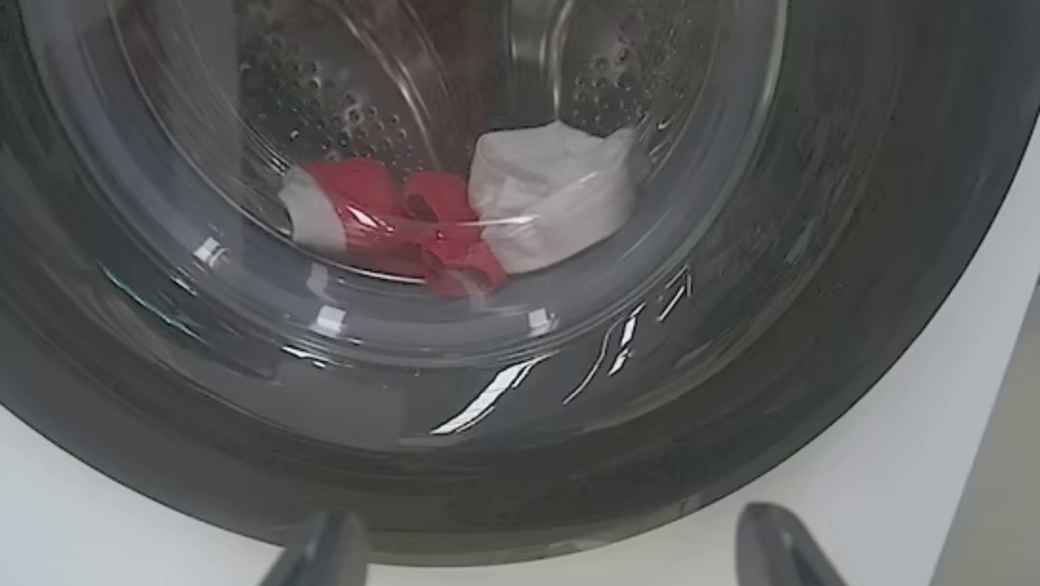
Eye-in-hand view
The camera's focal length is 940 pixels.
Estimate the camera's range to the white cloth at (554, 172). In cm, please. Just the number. 48.6
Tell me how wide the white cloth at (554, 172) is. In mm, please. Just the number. 87
